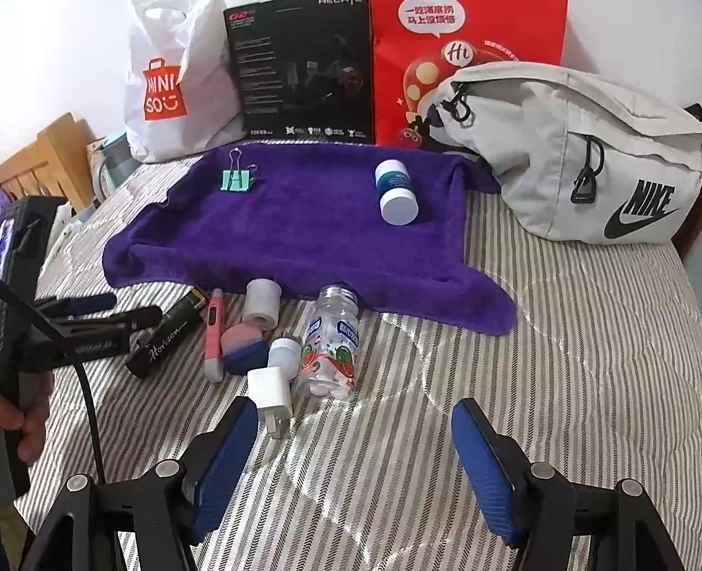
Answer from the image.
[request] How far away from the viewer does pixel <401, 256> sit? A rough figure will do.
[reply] 298mm
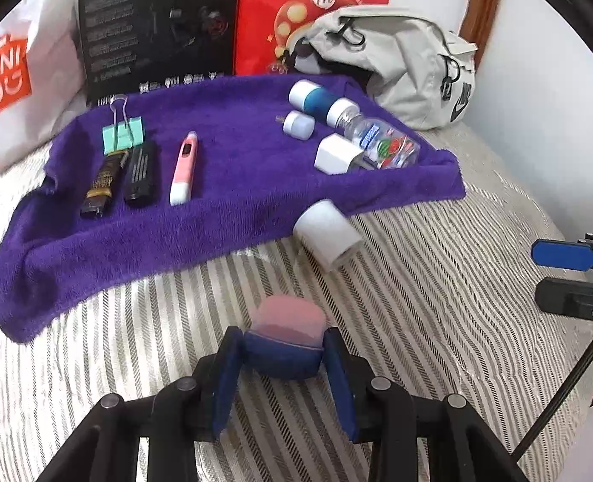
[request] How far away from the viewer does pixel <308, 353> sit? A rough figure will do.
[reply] 103mm
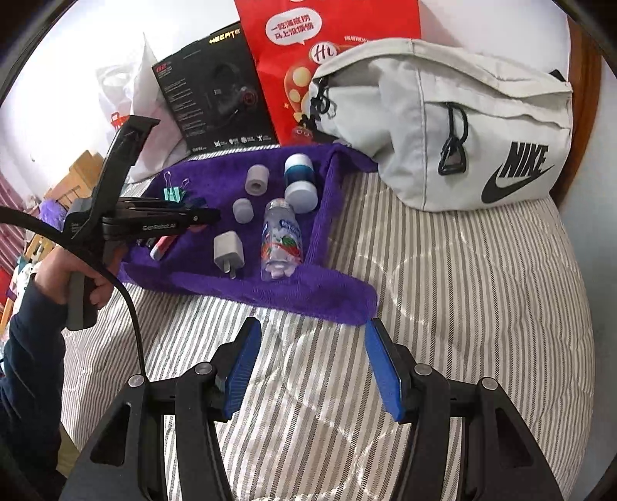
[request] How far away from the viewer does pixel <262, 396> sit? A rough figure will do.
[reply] 165mm
